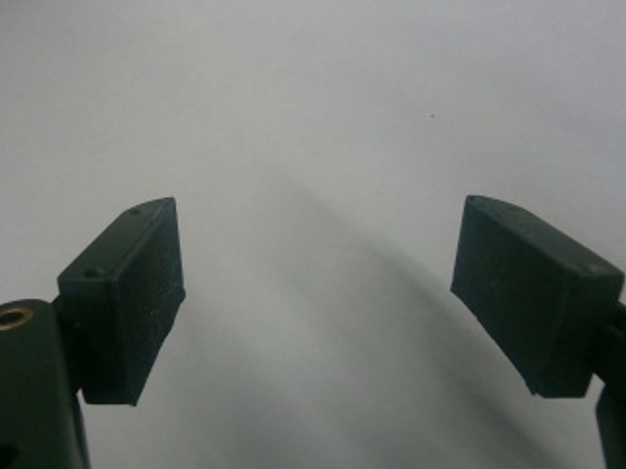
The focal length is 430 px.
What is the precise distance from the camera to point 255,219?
149mm

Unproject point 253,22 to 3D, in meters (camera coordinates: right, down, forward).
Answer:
(-0.026, -0.092, 0.182)

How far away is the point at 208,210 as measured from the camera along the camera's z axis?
15.4 centimetres

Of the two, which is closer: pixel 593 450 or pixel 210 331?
pixel 593 450

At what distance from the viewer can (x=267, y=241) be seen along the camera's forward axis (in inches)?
5.72

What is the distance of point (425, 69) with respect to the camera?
159 mm

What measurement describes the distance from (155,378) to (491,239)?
0.109 metres

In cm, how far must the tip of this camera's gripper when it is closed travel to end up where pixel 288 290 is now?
2.9

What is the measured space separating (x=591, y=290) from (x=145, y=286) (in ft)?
0.252

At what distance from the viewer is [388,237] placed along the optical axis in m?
0.138

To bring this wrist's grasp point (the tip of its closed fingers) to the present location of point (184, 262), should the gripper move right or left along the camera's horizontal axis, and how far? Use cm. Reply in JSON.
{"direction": "left", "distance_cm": 4.8}

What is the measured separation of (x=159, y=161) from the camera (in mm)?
166

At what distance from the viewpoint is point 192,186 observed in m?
0.158

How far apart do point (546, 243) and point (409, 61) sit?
106mm

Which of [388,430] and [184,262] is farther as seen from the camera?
[184,262]

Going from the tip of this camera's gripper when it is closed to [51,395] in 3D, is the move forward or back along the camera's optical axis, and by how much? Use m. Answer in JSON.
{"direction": "back", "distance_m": 0.060}

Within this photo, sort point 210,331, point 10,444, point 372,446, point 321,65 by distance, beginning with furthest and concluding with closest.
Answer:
point 321,65 > point 210,331 > point 372,446 > point 10,444

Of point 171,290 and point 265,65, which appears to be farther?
point 265,65

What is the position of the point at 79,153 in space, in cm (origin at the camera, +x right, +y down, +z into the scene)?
(-10.0, -3.5, 17.5)

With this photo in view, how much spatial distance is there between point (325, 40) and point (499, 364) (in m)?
0.134

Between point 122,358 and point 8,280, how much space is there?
124 millimetres

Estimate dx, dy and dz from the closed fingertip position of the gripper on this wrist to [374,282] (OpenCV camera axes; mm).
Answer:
(17, 8, 21)

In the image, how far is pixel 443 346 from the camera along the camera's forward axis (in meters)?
0.123

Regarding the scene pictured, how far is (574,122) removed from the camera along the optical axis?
14.1 centimetres

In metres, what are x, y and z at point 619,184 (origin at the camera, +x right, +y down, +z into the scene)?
(0.091, -0.015, 0.131)

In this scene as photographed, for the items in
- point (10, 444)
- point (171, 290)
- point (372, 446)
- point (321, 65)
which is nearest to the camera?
point (10, 444)

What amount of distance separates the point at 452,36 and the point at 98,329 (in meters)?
0.157
